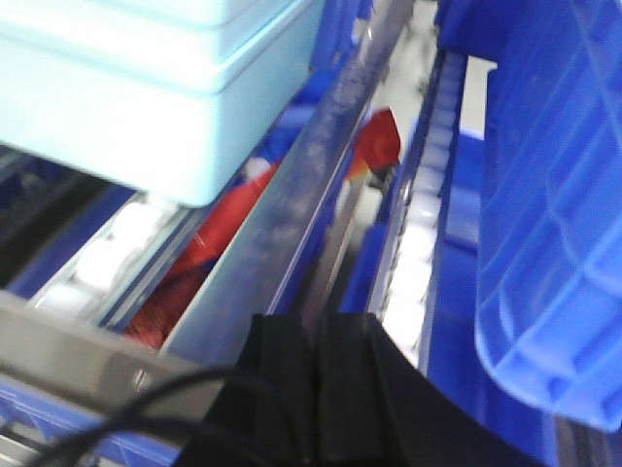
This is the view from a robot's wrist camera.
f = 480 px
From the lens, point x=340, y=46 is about 52.9 cm away.
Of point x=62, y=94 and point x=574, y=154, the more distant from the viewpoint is point x=62, y=94.
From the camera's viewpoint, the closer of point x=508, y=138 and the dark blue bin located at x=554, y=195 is the dark blue bin located at x=554, y=195.
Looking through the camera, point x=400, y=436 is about 7.0 cm away.
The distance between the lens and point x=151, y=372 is 23.0 cm.
